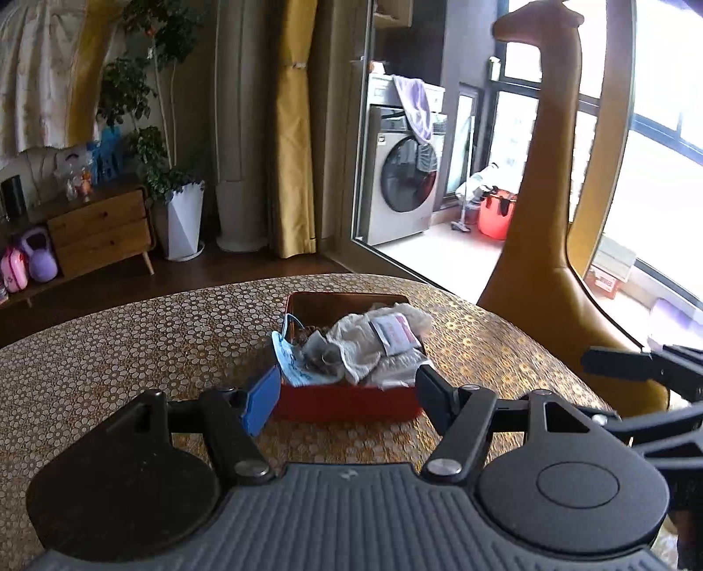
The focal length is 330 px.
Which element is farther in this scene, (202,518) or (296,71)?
(296,71)

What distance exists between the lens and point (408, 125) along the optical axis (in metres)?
1.591

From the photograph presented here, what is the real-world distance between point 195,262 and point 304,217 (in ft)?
2.019

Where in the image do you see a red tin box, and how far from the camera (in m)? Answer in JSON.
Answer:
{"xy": [343, 406], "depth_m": 0.352}

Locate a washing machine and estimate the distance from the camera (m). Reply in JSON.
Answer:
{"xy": [400, 175], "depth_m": 1.748}

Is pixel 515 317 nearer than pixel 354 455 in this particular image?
No

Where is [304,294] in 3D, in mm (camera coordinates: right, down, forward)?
(-63, 4, 481)

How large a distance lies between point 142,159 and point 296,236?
890mm

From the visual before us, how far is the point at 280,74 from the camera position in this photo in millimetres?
1173

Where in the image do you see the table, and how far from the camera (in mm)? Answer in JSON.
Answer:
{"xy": [132, 351], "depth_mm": 427}

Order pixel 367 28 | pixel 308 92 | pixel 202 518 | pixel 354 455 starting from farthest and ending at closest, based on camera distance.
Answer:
pixel 308 92 → pixel 367 28 → pixel 354 455 → pixel 202 518

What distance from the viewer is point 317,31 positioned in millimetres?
1125

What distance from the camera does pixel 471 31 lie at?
5.314 feet

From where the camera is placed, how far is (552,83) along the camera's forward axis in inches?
20.47

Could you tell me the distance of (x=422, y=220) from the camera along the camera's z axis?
2086 millimetres

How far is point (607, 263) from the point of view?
1.628 metres

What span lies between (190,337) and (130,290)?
1165mm

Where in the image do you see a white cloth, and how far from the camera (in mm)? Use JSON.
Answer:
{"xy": [365, 342], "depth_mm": 370}

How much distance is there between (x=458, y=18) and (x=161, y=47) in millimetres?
1769

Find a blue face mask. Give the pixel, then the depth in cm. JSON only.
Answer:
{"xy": [292, 366], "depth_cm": 36.5}

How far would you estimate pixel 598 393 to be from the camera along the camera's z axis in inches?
22.79

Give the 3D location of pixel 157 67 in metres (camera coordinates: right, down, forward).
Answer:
(-0.874, -1.028, 1.059)
